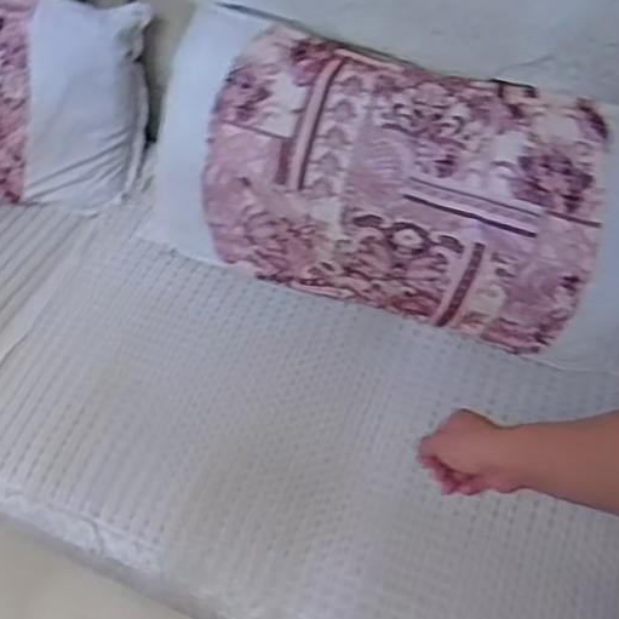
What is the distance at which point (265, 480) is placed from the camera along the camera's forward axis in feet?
3.430

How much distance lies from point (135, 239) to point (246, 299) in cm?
22.5

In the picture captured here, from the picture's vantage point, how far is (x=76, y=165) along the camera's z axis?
126.3cm

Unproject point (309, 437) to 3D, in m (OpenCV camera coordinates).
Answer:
(0.000, 0.181, 1.089)

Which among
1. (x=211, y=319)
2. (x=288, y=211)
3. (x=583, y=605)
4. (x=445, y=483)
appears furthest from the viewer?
(x=211, y=319)

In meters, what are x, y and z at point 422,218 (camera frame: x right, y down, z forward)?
(0.152, -0.123, 1.021)

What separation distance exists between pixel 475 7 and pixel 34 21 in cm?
67.2

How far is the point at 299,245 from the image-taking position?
43.32 inches

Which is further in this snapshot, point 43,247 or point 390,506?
point 43,247

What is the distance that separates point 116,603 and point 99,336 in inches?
17.36

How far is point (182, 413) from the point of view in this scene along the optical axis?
110.2 centimetres

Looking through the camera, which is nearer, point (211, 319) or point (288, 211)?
point (288, 211)

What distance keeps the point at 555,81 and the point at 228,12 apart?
0.493 m

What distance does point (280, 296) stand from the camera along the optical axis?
3.952 ft

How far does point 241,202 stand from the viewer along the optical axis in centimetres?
111.4

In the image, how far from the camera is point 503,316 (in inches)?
40.97

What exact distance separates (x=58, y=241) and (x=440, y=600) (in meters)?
0.835

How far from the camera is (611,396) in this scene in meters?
1.117

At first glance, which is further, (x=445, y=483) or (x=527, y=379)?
(x=527, y=379)

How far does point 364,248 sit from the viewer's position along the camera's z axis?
1046mm

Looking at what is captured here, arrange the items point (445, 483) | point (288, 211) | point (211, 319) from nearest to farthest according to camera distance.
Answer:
point (445, 483), point (288, 211), point (211, 319)

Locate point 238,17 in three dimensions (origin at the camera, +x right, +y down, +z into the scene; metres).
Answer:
(-0.109, -0.443, 1.130)

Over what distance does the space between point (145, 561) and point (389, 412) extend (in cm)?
38.8
